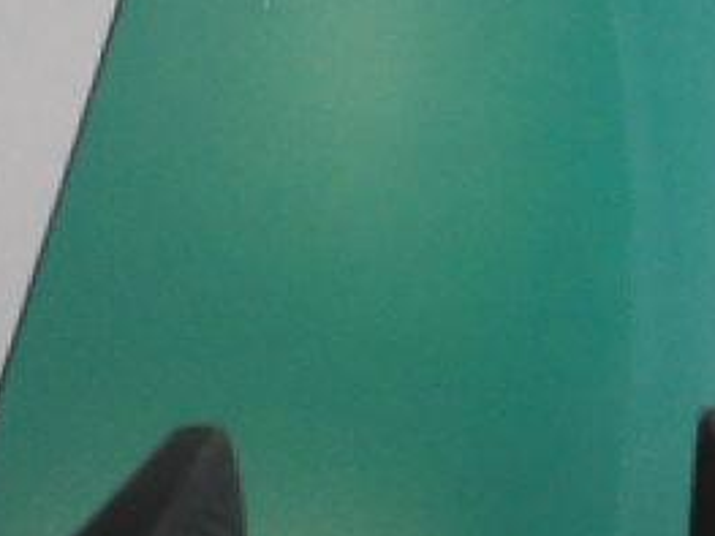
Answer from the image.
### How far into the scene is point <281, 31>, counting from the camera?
45.8 centimetres

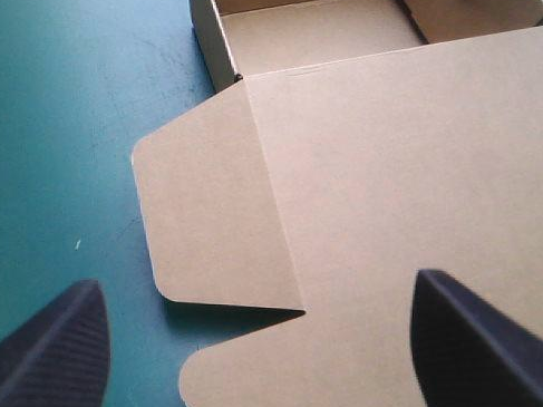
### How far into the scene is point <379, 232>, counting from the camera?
37.7 centimetres

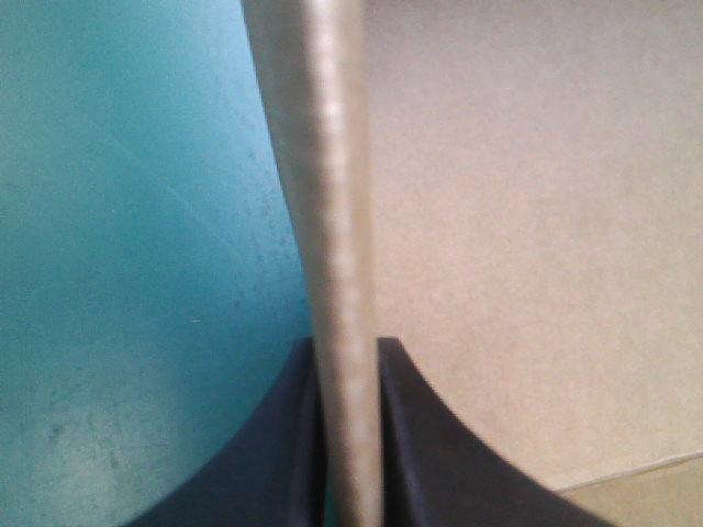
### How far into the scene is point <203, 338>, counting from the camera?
29.4 centimetres

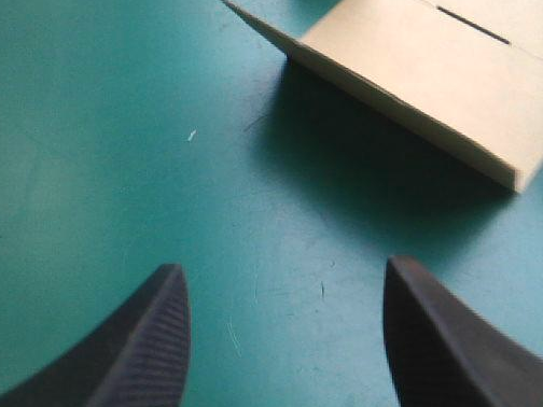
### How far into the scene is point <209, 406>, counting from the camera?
27.5 centimetres

